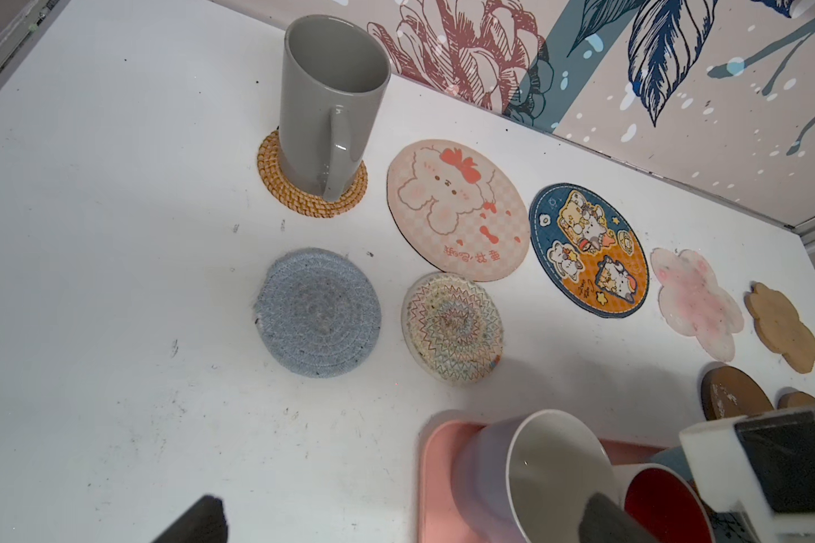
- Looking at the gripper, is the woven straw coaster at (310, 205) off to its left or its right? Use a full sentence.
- To grasp the woven straw coaster at (310, 205), the jaws have to slide left.
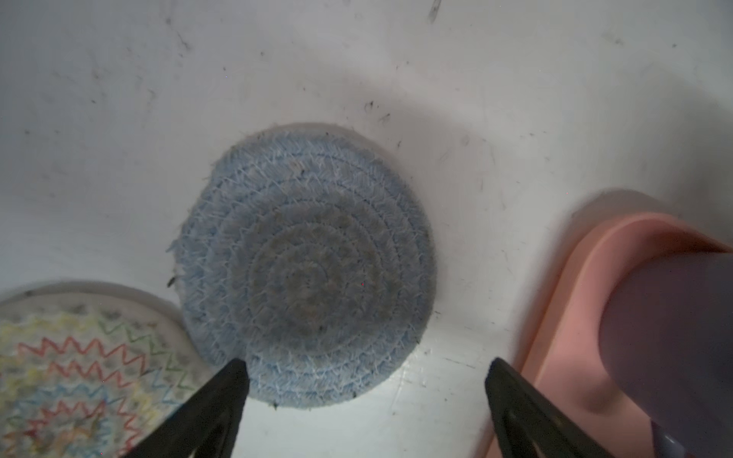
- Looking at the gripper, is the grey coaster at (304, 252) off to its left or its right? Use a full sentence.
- To grasp the grey coaster, the jaws have to slide left.
